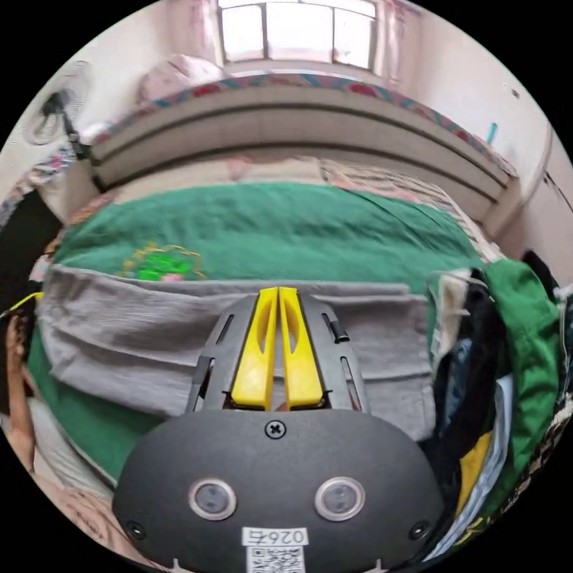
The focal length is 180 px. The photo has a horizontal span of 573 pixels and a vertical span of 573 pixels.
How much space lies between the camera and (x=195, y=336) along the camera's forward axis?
11.70 inches

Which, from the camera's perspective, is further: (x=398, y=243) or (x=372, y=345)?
(x=398, y=243)

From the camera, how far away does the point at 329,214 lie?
1.647 feet

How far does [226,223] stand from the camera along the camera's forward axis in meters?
0.49

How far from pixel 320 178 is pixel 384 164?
1.17 meters

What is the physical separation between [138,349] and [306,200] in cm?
59.4

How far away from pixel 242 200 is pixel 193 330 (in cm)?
42.8

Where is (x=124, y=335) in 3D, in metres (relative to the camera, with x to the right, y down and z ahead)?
(-0.343, 0.099, 0.278)

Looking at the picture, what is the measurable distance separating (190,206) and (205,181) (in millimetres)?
212

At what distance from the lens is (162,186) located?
2.242 ft

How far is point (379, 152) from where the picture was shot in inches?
47.03

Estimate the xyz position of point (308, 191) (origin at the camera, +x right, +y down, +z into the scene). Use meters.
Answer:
(0.073, -0.311, 0.545)

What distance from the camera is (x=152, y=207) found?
550 millimetres

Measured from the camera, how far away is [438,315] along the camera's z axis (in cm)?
35.0

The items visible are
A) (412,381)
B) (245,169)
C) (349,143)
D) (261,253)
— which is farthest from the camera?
(349,143)

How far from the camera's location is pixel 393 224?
49.7cm

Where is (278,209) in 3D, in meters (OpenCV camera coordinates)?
(-0.024, -0.231, 0.510)

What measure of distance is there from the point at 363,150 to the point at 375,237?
1.31m

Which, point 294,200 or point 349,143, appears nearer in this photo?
point 294,200

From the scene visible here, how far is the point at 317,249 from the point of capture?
17.64 inches

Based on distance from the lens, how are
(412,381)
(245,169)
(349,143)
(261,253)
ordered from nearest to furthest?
(412,381) < (261,253) < (245,169) < (349,143)

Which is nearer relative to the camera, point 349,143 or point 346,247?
point 346,247

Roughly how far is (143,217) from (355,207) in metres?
0.76
